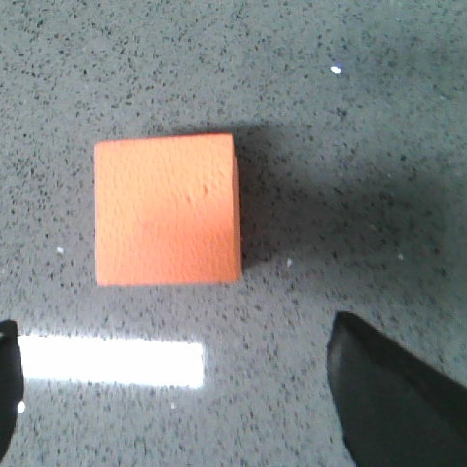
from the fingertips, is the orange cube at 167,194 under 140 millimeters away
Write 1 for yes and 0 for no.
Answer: 1
